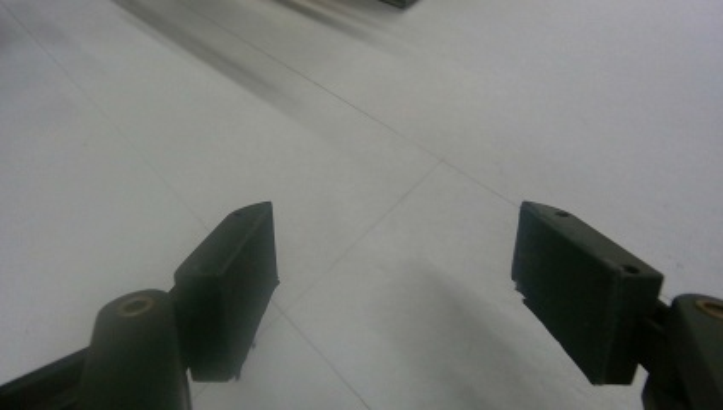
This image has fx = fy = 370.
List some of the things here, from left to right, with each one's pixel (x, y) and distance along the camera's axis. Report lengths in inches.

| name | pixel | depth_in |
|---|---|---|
| black object | [140, 351] | 2.6 |
| black object | [601, 301] | 3.3 |

